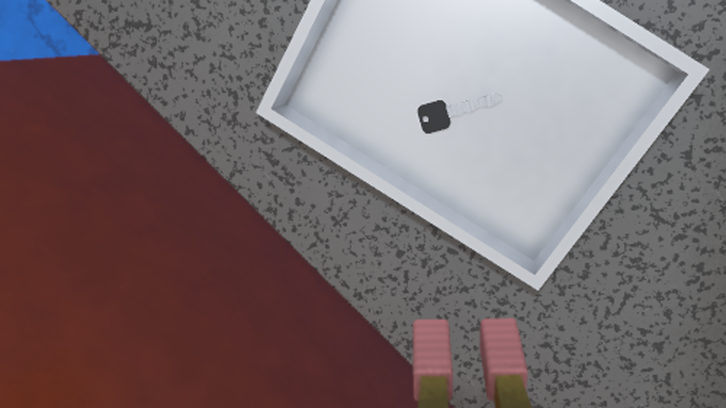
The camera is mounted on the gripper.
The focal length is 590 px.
What is the distance between the camera and the tray seen at 465,50? Reply in plain English.
Answer:
Approximately 35.2 cm.
What is the distance between the camera and the key seen at 445,112? Reply in plain English.
Answer:
Approximately 36.2 cm.
What is the distance between the camera and the point at 296,41? Reply in plain English.
Answer:
Approximately 35.2 cm.
What is the distance between the camera and the point at 148,266? Reply in plain English.
Answer:
Approximately 82.3 cm.
